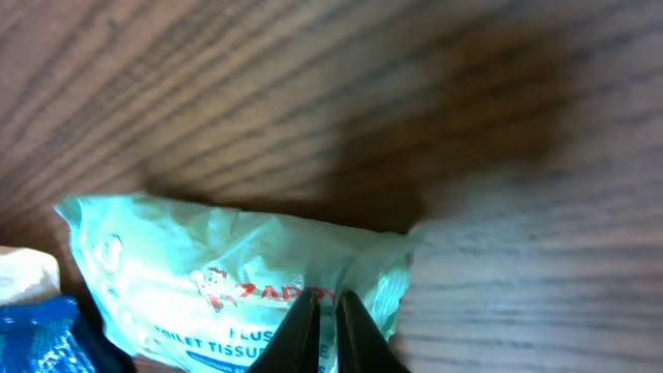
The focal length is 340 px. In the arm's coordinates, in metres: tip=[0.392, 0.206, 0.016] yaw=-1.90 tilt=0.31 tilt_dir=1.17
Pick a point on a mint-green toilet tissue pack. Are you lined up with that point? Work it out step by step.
Mint-green toilet tissue pack: pixel (229, 280)
Going straight down, the gripper lands at: (327, 308)
Error right in the image ≈ -0.029 m
Error up in the image ≈ 0.006 m
Image right, in the arm's axes = (cos(yaw), sin(yaw)) = (cos(-1.90), sin(-1.90)) = (-0.323, -0.946)
Image up, in the arm's axes = (-sin(yaw), cos(yaw)) = (0.946, -0.323)
Move = error right * image right + error up * image up = -0.029 * (-0.323, -0.946) + 0.006 * (0.946, -0.323) = (0.015, 0.025) m
Goal = tip + move = (0.392, 0.206) + (0.015, 0.025) = (0.407, 0.231) m
Length of the move = sqrt(0.015^2 + 0.025^2) = 0.029 m
Lined up (within 0.02 m)? 0.029 >= 0.02, so no
